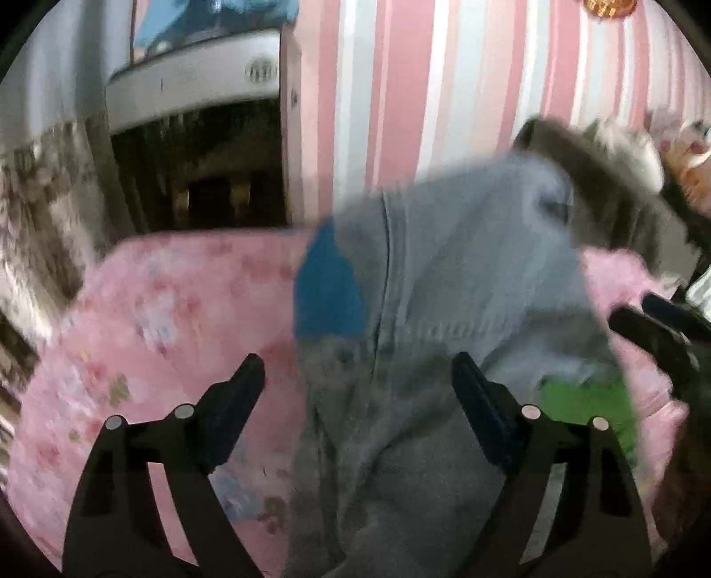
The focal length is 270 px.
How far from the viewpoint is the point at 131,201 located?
1.318 ft

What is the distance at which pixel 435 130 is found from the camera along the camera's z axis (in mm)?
658

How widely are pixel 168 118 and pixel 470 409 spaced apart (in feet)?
1.73

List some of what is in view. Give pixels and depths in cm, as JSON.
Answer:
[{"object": "black-and-silver appliance", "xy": [200, 134], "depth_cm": 35.0}]

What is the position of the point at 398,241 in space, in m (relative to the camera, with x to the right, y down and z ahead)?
(0.022, -0.023, 0.140)

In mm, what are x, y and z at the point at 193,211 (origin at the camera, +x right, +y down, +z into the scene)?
(-338, -153, 486)

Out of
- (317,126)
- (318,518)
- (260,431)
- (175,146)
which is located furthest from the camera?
(317,126)

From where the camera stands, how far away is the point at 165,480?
0.369ft

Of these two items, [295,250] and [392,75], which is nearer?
[295,250]

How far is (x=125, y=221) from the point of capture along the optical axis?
1.418 feet

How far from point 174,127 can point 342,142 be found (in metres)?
0.46

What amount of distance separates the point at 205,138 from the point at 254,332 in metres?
0.35

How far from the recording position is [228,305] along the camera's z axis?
23.6 centimetres

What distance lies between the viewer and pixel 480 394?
8.1 centimetres

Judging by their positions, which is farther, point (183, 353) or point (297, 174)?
point (297, 174)

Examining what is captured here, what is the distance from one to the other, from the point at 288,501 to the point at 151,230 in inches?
22.89

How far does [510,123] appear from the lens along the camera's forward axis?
2.052 feet

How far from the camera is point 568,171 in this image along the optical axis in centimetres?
47.8
